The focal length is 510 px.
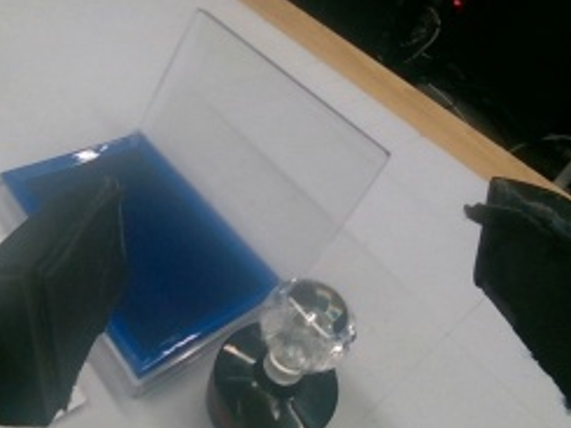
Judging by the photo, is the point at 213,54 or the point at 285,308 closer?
the point at 285,308

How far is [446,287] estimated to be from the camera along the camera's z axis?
305 mm

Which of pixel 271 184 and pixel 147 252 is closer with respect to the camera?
pixel 147 252

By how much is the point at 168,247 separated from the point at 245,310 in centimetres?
5.0

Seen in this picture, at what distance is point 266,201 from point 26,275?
0.694 feet

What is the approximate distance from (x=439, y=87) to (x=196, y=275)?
1964mm

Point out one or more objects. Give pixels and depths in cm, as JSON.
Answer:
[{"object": "stamp", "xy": [276, 387], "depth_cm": 19.9}]

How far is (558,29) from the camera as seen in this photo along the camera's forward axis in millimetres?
1618

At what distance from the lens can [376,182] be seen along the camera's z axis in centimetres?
36.0

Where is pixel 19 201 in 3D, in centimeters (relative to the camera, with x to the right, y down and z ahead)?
(-13.2, -0.6, 24.3)

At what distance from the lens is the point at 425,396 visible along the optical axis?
0.249 metres

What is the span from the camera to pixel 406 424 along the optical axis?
236mm

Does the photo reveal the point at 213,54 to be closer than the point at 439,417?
No

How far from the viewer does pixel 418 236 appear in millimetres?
331

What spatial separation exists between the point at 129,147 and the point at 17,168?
62 millimetres

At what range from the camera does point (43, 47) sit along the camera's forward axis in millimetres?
364

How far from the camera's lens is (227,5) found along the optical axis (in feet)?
1.638

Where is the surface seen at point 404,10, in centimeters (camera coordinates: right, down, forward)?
(41.4, -71.5, 176.3)
